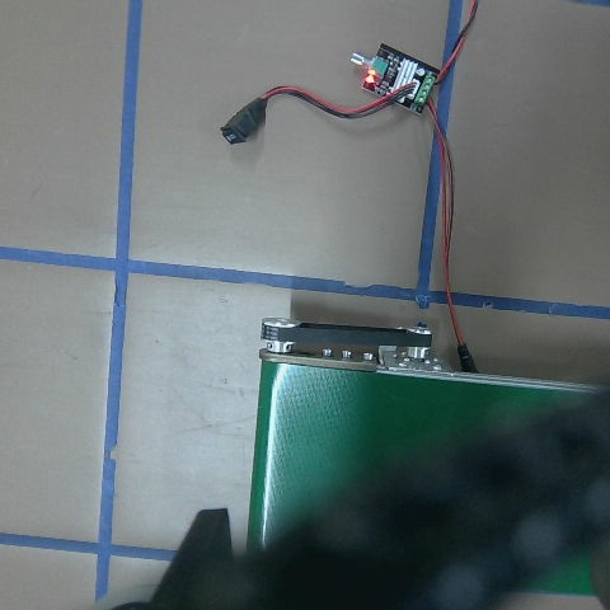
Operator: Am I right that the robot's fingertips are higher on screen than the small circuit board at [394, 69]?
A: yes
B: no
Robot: B
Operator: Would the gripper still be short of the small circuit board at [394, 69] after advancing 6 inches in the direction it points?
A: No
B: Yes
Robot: B
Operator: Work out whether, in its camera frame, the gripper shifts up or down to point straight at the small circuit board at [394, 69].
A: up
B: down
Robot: A
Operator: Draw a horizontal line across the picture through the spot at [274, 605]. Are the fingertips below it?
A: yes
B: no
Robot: B
